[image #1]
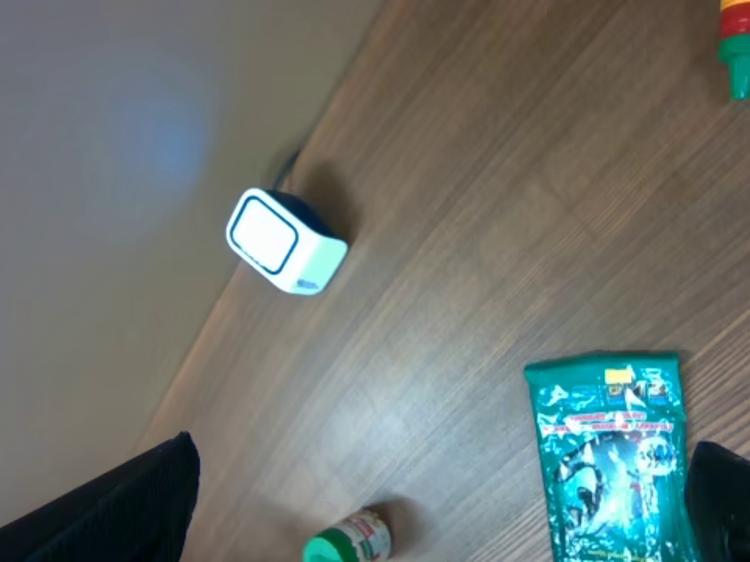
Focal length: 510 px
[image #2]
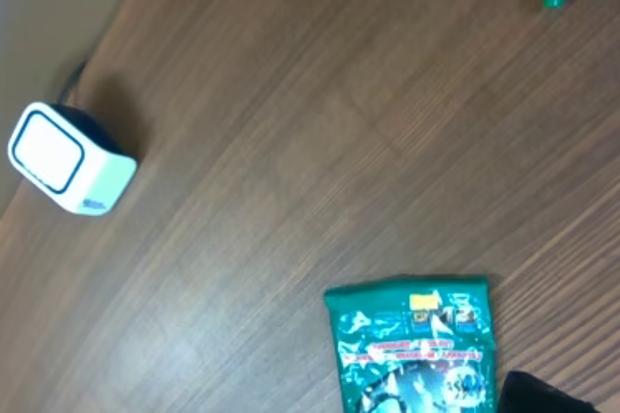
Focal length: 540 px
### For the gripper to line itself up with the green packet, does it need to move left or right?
right

